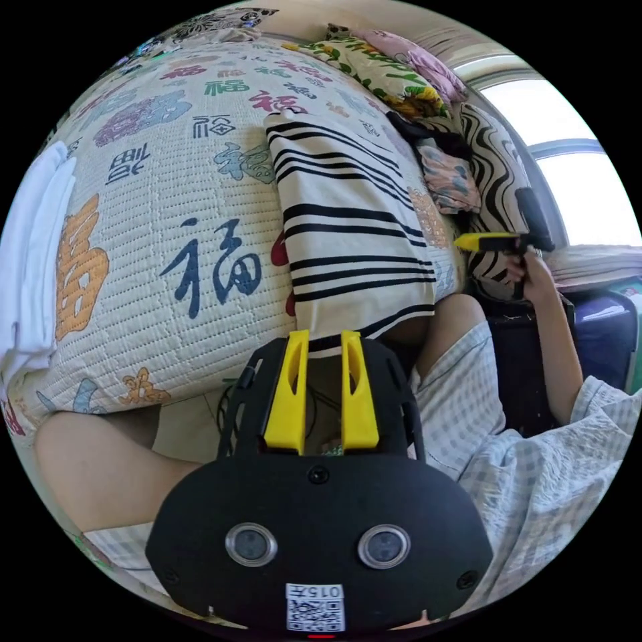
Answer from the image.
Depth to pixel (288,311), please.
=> 190 mm, roughly.
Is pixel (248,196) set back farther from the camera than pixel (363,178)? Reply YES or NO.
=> NO
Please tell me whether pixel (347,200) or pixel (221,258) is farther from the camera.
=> Pixel (347,200) is deeper.
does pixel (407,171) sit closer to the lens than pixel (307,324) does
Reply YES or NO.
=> NO
